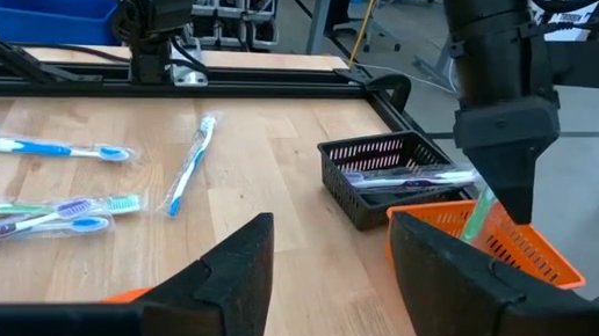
Prompt: Tell me how far into the scene pixel (x=153, y=30) sits, measured from the camera.
A. 24 centimetres
B. 49 centimetres
Response: B. 49 centimetres

Prompt: depth from camera for pixel (x=475, y=258)
A. 7 centimetres
B. 3 centimetres
C. 2 centimetres
D. 5 centimetres
Response: A. 7 centimetres

Prompt: Say the depth of pixel (x=560, y=294).
A. 6 centimetres
B. 11 centimetres
C. 18 centimetres
Response: A. 6 centimetres

Prompt: What's the distance from my viewpoint to pixel (x=102, y=119)?
A. 49 centimetres
B. 104 centimetres
C. 219 centimetres
D. 462 centimetres
Response: A. 49 centimetres

